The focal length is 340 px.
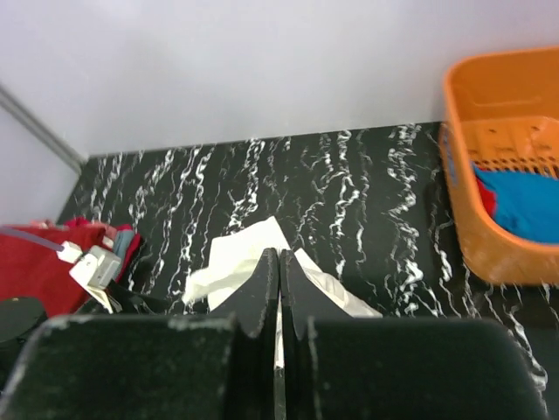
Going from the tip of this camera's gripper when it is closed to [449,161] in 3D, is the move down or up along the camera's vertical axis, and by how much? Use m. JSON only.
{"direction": "up", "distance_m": 0.110}

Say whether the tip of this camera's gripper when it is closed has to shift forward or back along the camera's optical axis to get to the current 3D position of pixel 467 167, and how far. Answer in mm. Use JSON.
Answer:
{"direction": "forward", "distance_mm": 323}

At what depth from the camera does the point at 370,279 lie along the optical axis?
593 mm

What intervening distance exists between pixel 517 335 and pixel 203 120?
740 mm

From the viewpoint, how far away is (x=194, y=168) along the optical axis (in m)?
0.845

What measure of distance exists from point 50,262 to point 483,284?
2.573ft

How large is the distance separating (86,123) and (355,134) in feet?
2.209

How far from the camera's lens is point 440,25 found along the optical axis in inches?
22.46

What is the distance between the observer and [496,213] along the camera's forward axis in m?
0.444

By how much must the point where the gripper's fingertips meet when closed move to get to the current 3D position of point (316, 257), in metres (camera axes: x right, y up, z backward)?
(0.065, -0.062, -0.491)

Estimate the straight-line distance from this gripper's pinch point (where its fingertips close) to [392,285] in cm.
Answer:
48.0

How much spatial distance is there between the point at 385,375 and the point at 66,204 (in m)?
1.030

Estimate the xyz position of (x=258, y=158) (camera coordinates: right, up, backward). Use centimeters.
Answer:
(-5.7, 13.0, -81.1)

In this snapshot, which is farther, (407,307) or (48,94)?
(48,94)

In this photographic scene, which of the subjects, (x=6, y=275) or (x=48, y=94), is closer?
(x=6, y=275)

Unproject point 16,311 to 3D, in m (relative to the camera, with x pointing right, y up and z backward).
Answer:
(-0.266, -0.098, -0.338)

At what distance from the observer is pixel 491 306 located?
525 millimetres

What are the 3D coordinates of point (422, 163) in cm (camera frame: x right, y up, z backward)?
(28.5, 10.4, -69.8)

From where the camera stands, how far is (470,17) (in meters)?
0.554

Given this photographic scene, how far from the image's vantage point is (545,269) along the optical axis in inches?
17.63

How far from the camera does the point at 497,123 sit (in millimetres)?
677

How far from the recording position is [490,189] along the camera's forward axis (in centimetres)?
48.5

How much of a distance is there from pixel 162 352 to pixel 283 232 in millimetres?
655

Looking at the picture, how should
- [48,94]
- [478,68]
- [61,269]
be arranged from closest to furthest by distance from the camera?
[478,68], [61,269], [48,94]

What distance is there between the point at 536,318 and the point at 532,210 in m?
0.161

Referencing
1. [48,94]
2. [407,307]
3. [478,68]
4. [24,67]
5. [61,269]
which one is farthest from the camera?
[48,94]

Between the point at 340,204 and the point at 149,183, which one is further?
the point at 149,183
